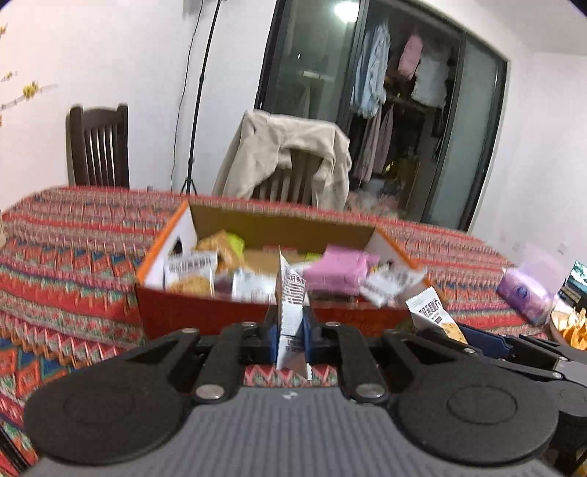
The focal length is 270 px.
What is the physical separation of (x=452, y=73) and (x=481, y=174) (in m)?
1.251

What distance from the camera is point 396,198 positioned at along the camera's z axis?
3.841 meters

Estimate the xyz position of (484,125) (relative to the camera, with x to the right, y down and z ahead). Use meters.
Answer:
(1.941, -1.192, 2.052)

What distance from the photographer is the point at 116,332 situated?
0.235 meters

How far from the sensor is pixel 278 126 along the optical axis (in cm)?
111.6

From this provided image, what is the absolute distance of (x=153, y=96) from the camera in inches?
45.29

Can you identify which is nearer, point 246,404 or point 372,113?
point 246,404

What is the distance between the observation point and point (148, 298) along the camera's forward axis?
218 mm

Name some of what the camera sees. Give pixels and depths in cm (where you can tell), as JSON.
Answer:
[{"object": "white packet", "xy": [289, 312]}, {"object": "snack box", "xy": [234, 308], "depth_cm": 23.0}]

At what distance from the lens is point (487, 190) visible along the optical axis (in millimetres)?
2259

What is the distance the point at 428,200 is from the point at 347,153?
1.594 metres

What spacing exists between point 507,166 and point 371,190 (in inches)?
77.76

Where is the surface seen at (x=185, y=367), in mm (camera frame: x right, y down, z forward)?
(-32, 38, 74)

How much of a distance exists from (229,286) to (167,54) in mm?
1523

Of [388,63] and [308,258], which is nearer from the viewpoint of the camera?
[308,258]

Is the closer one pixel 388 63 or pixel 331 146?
pixel 331 146

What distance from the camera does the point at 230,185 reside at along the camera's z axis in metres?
1.150

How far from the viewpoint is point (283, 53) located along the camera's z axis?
166.2cm
